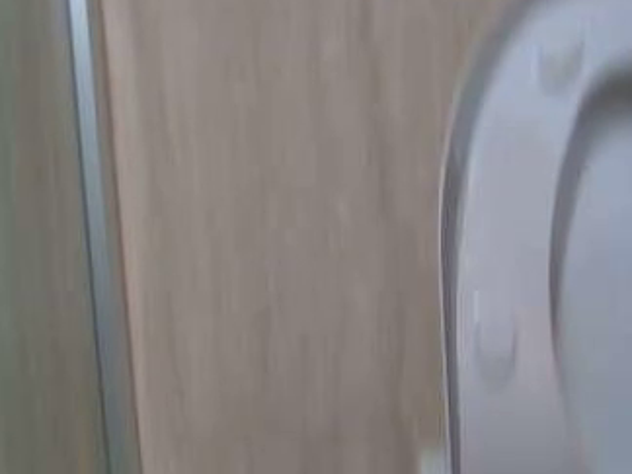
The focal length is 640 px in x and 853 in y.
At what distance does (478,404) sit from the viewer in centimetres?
49.1

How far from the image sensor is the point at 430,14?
33.40 inches

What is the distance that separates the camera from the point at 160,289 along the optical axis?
2.799ft

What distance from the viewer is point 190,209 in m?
0.860

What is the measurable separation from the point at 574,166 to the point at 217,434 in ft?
1.670

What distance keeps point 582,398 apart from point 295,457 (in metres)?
0.392

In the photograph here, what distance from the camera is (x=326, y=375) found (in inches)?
32.22

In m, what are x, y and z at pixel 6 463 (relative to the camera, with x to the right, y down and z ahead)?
(-0.342, 0.189, 0.708)

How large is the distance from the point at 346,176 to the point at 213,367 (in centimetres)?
25.6

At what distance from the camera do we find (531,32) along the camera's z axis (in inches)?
24.05

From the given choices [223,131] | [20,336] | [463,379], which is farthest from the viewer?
[223,131]

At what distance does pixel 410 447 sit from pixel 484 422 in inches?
12.89

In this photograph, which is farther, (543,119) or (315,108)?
(315,108)

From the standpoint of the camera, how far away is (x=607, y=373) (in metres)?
0.550

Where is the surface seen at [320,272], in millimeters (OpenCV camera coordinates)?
(5, 36, 833)

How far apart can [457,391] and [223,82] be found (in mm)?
503

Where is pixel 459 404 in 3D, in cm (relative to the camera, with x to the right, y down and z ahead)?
(11.4, 10.2, 49.7)

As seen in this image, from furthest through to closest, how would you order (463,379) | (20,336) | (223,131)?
(223,131) > (20,336) > (463,379)

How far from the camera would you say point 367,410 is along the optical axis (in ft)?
2.653

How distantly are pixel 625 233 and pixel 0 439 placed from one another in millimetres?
661

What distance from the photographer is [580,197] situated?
1.874ft

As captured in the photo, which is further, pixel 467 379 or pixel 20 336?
pixel 20 336
